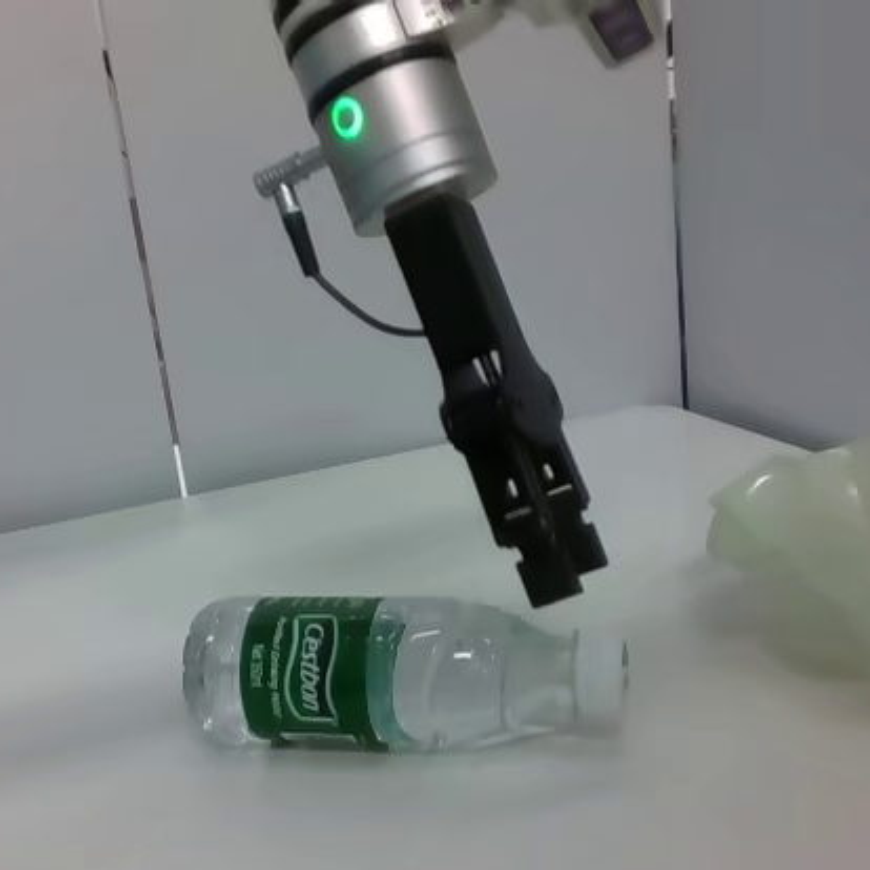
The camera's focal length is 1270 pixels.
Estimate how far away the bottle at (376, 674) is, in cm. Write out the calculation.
Actual span ≈ 18.0 cm
Opposite edges: (183, 674), (625, 674)
Apparent span = 625 − 183 = 442 px
Distance = focal length × actual span / apparent span = 1270 × 18.0 / 442 = 51.7 cm
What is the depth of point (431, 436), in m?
0.977
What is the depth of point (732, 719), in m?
0.509
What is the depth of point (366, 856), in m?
0.447
